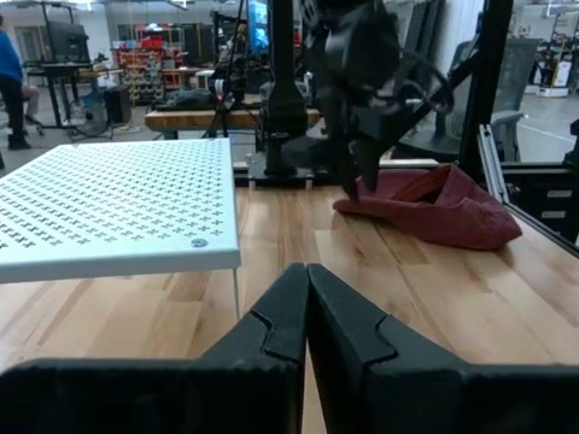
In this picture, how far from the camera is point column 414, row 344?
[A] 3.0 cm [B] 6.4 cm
B
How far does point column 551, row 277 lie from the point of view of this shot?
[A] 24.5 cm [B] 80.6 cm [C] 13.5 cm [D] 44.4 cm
D
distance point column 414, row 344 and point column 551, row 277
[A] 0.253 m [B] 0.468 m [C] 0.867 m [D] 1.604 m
B
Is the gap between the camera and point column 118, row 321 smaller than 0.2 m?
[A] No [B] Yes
A
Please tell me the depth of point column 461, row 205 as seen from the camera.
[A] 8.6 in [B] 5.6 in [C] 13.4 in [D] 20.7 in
D
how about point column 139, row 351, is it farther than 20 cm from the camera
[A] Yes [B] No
A
